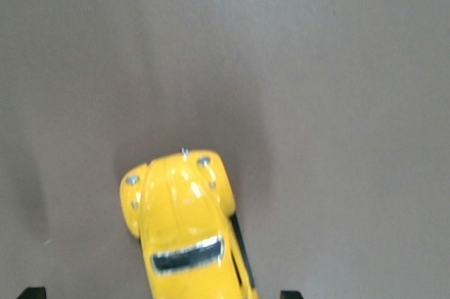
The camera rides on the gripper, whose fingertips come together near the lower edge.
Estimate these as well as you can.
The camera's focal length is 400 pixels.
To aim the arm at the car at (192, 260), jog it 1.1 cm to the right and 1.9 cm up.
